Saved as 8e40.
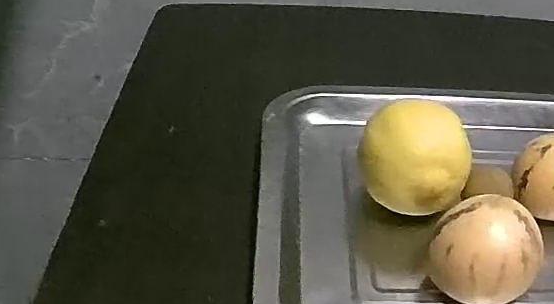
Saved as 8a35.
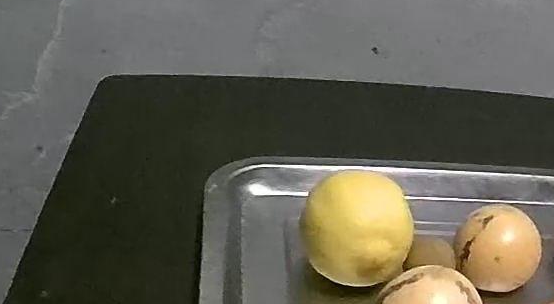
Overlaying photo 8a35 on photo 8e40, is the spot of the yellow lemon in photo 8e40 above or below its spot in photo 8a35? above
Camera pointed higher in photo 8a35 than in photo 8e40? yes
